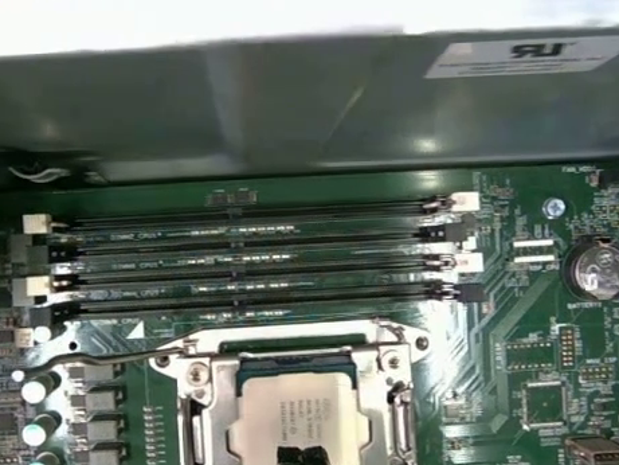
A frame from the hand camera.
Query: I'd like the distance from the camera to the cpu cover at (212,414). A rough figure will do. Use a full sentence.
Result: In this image, the depth of the cpu cover at (212,414) is roughly 18cm.
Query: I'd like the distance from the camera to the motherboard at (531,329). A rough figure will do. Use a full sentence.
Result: In this image, the depth of the motherboard at (531,329) is roughly 20cm.
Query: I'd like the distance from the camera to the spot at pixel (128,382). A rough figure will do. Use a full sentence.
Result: In this image, the depth of the spot at pixel (128,382) is roughly 18cm.
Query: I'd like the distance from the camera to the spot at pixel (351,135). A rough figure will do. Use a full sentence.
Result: In this image, the depth of the spot at pixel (351,135) is roughly 15cm.
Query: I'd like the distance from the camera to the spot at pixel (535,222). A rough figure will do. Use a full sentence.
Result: In this image, the depth of the spot at pixel (535,222) is roughly 20cm.
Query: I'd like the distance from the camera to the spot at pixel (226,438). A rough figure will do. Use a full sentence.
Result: In this image, the depth of the spot at pixel (226,438) is roughly 18cm.
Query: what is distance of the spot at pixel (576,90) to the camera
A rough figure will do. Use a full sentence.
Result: Along the camera's viewing axis, the spot at pixel (576,90) is 12cm out.
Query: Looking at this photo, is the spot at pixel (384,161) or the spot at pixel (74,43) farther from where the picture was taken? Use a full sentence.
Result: Checking the spot at pixel (384,161) against the spot at pixel (74,43), the farther from the camera turns out to be the spot at pixel (384,161).
